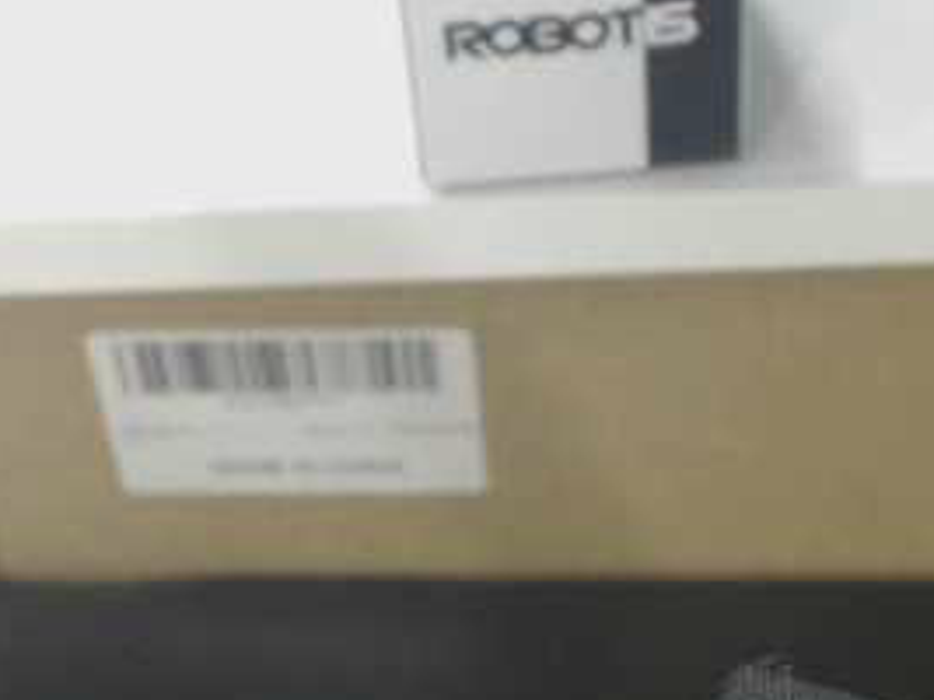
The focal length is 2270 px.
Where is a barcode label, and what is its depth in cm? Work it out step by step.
Position in the image: (288, 411)
Edges: (99, 411), (480, 411)
Size in pixels = 480 - 99 = 381 px
Actual size ≈ 7.0 cm
Depth = focal length × actual size / size in pixels = 2270 × 7.0 / 381 = 41.7 cm
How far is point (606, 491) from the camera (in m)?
0.42
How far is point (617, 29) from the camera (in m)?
0.32
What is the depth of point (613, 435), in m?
0.41
